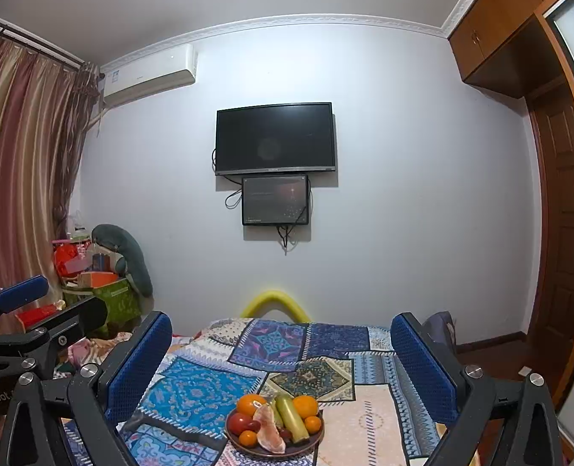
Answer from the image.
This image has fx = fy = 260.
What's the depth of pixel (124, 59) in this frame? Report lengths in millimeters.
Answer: It's 1610 millimeters away.
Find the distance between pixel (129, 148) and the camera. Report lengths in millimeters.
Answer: 1668 millimeters from the camera.
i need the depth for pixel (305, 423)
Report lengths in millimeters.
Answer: It's about 397 millimeters away.
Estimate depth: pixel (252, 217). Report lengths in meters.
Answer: It's 1.515 meters away.
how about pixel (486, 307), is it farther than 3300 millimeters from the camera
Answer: Nope.
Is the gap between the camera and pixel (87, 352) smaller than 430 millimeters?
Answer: Nope.
